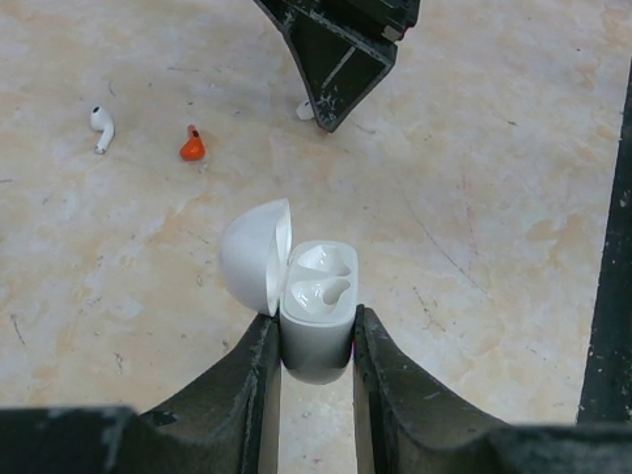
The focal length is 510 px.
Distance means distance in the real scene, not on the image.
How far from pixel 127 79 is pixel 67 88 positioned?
4.2 centimetres

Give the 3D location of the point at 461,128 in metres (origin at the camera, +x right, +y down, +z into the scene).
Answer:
(0.112, -0.083, 0.395)

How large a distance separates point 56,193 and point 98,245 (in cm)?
4.9

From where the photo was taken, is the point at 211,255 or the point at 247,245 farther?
the point at 211,255

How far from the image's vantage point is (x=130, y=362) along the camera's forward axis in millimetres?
257

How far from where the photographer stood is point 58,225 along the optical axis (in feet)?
0.979

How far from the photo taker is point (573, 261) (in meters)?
0.334

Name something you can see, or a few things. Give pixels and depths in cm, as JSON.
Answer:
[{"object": "open white charging case", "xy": [319, 314], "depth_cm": 12.8}]

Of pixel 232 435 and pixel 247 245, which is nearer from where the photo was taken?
pixel 232 435

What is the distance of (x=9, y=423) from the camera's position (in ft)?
0.110

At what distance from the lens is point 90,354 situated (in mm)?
257

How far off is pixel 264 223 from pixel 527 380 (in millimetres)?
211

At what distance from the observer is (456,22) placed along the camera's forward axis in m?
0.483

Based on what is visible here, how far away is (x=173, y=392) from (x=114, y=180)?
14.5 centimetres

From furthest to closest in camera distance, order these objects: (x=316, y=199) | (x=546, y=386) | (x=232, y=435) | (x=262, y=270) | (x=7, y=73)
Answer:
(x=7, y=73)
(x=316, y=199)
(x=546, y=386)
(x=262, y=270)
(x=232, y=435)

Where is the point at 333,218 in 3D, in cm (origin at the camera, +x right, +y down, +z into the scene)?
(1.1, -1.2, 32.8)

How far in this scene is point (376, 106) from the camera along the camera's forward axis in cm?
39.8

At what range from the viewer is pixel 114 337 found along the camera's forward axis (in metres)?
0.264
